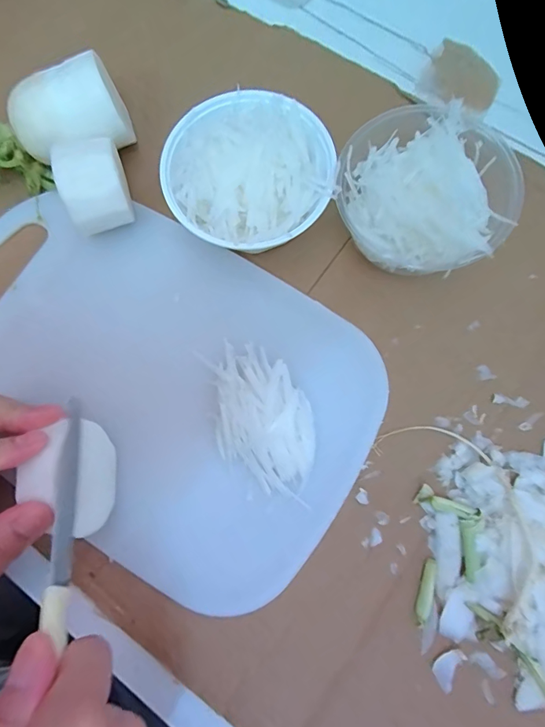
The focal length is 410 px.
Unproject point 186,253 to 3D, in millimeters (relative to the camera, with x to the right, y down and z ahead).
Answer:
(-63, -81, 304)

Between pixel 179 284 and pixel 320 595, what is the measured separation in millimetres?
228

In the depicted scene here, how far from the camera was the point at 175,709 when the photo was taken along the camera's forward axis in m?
0.249

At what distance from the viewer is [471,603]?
0.247 metres

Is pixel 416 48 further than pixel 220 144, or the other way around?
pixel 416 48

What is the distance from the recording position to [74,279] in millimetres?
301

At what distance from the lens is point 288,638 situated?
254 millimetres

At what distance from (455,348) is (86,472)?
0.831 ft

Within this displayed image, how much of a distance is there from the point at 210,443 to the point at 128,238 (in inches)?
6.40

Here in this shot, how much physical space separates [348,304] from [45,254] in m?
0.225

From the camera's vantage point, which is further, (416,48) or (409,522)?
(416,48)

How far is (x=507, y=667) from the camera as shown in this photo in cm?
24.4

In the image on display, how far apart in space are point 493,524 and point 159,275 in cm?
27.8

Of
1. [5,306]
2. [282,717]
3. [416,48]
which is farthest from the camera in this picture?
[416,48]

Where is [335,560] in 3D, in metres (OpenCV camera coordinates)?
(0.040, 0.125, 0.262)

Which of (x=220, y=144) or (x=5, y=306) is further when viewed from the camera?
(x=5, y=306)

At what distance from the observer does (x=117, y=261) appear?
0.303 meters

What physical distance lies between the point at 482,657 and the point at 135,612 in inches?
8.37

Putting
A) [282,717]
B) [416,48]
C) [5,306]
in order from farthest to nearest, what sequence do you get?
1. [416,48]
2. [5,306]
3. [282,717]

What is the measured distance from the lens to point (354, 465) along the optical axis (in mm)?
268

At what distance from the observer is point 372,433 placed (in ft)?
0.896

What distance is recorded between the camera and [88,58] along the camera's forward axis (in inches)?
10.79

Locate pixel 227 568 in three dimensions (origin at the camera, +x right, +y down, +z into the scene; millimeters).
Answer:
(-28, 128, 258)
